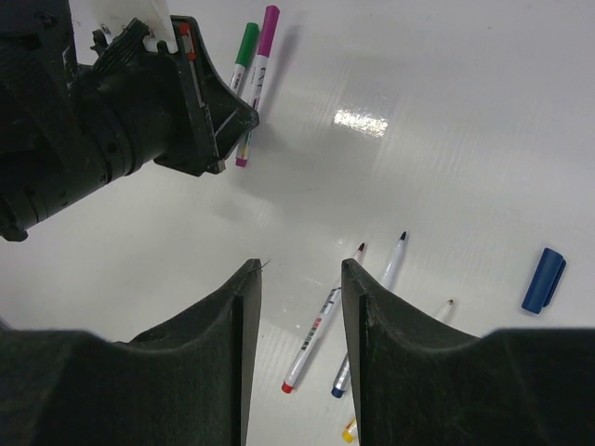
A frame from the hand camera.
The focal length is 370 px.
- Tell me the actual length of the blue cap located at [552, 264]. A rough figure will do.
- 4 centimetres.
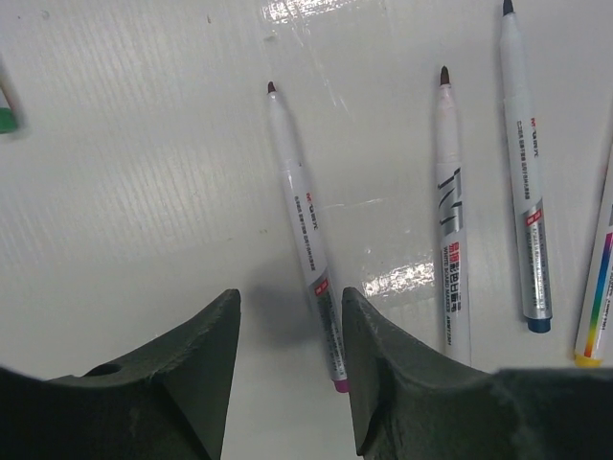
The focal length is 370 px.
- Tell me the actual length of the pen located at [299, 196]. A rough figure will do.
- 13 centimetres.
